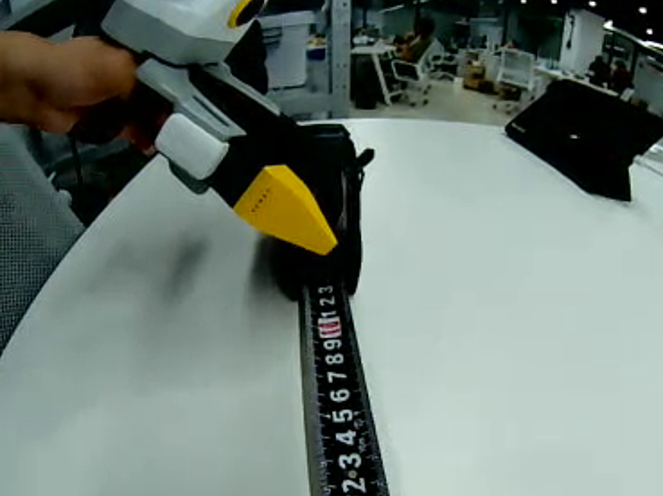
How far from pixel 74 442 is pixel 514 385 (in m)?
0.220

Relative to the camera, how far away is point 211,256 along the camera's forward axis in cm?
26.5

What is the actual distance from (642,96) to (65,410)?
6139 mm

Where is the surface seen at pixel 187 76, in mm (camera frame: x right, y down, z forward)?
(-77, -96, 181)

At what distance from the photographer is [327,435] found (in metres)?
0.123

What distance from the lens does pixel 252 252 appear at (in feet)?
0.870

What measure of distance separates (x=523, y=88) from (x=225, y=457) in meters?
4.998

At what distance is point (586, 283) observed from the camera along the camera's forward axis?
226 mm

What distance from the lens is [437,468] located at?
0.416 ft

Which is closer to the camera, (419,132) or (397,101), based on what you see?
(419,132)

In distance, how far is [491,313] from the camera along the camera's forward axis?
202 millimetres

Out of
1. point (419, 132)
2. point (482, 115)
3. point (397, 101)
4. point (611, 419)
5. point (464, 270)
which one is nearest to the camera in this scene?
point (611, 419)

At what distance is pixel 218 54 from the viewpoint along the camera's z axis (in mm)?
202

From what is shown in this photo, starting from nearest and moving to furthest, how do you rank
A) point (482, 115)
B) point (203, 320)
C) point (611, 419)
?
1. point (611, 419)
2. point (203, 320)
3. point (482, 115)

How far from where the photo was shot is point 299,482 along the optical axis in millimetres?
125

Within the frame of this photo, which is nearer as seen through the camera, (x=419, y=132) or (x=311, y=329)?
(x=311, y=329)

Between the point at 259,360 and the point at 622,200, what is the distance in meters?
0.440

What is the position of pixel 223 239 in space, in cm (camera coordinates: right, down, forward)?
(-8.2, -0.8, 28.4)

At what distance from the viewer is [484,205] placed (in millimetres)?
319

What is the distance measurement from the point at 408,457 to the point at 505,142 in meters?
0.496

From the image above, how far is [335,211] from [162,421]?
0.436ft

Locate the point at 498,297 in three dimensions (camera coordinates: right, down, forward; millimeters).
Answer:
(100, 27, 213)

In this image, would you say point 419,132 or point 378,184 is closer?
point 378,184
